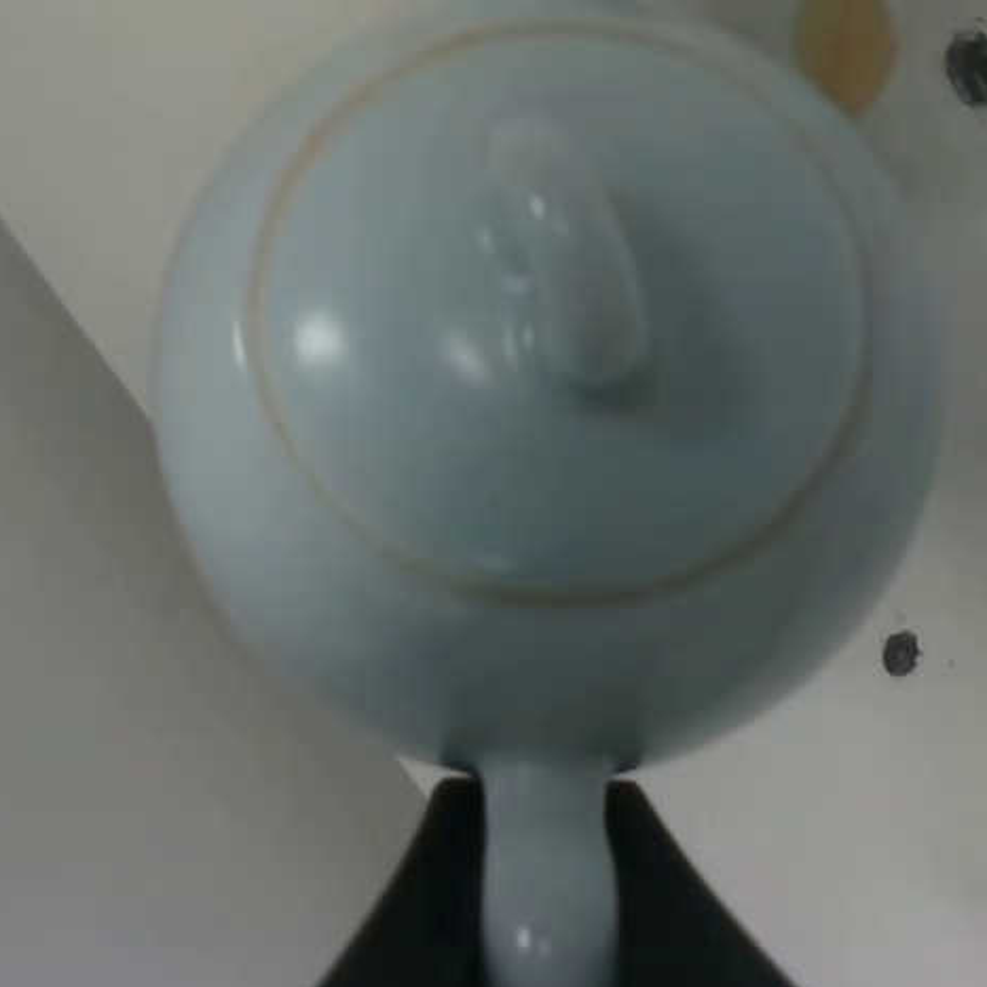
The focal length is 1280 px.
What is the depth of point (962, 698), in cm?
24.4
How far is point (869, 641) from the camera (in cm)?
24.8
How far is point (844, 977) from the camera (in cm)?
32.2
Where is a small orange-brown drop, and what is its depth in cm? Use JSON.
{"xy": [846, 36], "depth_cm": 18.4}
